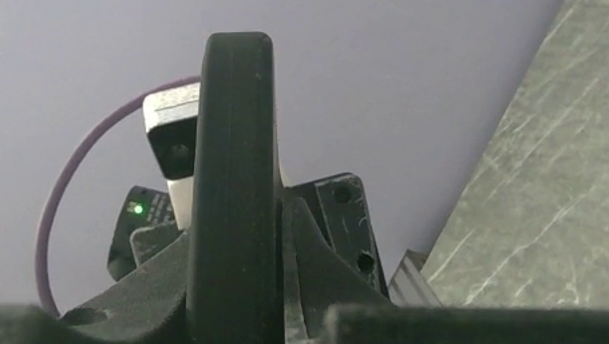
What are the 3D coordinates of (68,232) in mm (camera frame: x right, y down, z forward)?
(-311, 79, 759)

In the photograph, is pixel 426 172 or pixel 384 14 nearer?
pixel 384 14

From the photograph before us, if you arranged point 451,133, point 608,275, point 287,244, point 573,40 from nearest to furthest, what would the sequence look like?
point 287,244
point 608,275
point 573,40
point 451,133

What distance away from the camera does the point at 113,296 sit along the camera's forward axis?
81 mm

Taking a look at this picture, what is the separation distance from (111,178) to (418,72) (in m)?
0.42

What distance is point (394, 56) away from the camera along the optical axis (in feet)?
2.46

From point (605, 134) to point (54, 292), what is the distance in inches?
27.31

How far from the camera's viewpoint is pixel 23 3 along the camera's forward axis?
0.66 metres

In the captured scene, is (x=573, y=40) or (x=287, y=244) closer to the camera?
(x=287, y=244)

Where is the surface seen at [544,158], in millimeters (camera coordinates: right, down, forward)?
(260, -15, 643)

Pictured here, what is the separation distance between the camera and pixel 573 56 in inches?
25.90

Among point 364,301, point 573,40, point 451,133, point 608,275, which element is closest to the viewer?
point 364,301

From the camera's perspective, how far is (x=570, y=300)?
539 millimetres

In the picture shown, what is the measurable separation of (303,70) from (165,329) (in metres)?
0.69

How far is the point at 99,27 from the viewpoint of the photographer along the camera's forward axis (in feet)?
2.24

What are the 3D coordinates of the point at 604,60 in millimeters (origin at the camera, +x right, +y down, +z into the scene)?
(312, -116, 608)

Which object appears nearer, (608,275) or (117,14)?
(608,275)

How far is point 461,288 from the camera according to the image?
0.70 metres

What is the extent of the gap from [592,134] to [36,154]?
63.9 cm

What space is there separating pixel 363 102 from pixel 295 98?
0.09 metres

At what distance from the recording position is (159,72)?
710 mm

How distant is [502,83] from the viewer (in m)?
0.78

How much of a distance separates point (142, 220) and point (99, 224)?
452 mm
